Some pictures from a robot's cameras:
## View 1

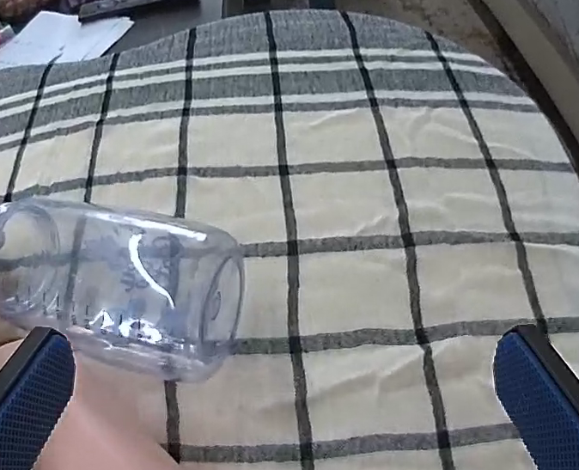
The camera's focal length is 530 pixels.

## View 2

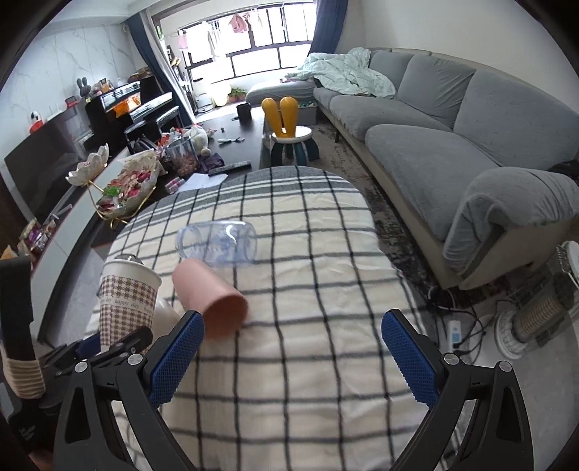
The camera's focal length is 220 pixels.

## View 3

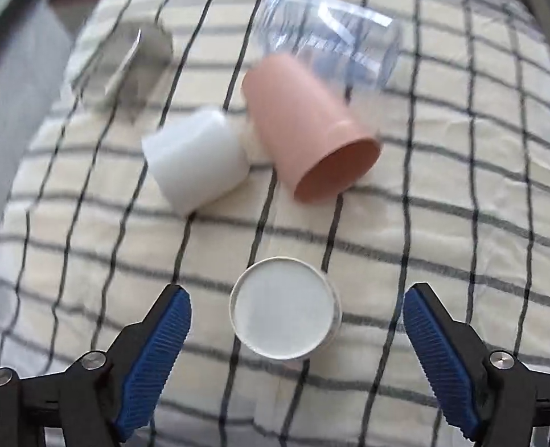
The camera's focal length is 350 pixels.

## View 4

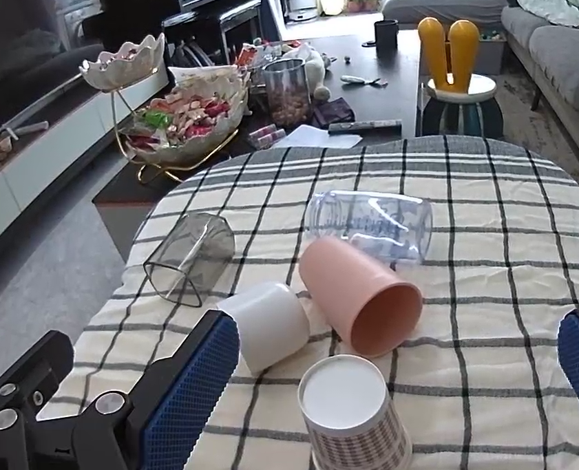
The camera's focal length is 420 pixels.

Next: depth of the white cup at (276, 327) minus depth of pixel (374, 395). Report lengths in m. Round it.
0.11
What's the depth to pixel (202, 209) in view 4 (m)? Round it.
0.59
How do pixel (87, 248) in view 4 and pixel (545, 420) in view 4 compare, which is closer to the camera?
pixel (545, 420) in view 4
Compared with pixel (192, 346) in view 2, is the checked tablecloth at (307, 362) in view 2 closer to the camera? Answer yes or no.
No.
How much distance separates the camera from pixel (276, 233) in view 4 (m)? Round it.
0.51
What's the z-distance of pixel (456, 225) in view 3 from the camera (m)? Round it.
0.26
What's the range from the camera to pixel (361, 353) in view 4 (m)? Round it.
0.34
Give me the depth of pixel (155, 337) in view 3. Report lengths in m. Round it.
0.09
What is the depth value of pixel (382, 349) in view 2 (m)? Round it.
0.23
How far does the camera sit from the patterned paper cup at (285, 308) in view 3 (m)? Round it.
0.17
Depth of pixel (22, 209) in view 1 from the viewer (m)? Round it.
0.22
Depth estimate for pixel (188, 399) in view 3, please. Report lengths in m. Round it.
0.24
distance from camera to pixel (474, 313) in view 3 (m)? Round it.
0.24
